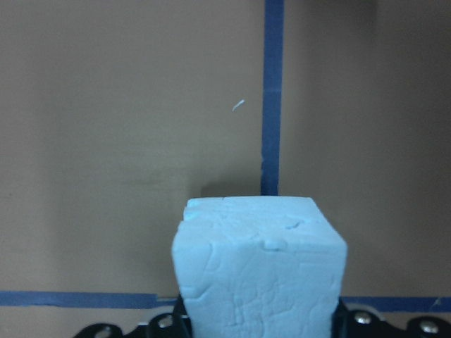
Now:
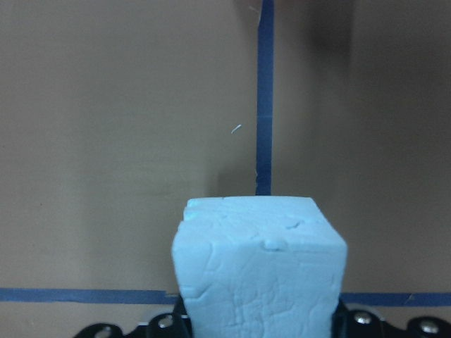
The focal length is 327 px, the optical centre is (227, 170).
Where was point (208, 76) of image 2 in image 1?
[204, 41]
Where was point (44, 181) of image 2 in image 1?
[13, 168]
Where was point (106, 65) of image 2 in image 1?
[81, 29]
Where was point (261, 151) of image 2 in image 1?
[267, 133]
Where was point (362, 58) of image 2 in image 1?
[392, 17]
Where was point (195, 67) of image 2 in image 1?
[188, 30]
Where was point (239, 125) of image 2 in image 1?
[242, 101]
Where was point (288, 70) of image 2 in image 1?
[301, 33]
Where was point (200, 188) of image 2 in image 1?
[195, 176]
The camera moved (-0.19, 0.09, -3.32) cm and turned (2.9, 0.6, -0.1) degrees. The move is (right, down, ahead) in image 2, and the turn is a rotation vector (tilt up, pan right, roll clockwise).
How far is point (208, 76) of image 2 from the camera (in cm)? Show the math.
Same point in image 1: (204, 41)
Lens distortion: small
Without the rotation = (204, 41) rotated by (-2.9, -0.6, 0.1) degrees = (201, 60)
Shift in y = 60 − 76 = -16 px
Pixels from centre = 60 − 170 = -110 px
Depth = (focal length × move down − pixels from centre × move ahead) / shift = (327 × 0.09 − (-110) × (-3.32)) / (-16) = (29.43 − 365.2) / (-16) = -335.77 / (-16) = 21.0 cm
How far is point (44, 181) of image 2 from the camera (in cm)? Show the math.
Same point in image 1: (13, 168)
Lens distortion: small
Without the rotation = (13, 168) rotated by (-2.9, -0.6, 0.1) degrees = (8, 184)
Shift in x = 8 − 44 = -36 px
Pixels from centre = 8 − 227 = -219 px
Depth = (focal length × move right − pixels from centre × move ahead) / shift = (327 × (-0.19) − (-219) × (-3.32)) / (-36) = (-62.13 − 727.08) / (-36) = -789.21 / (-36) = 21.9 cm
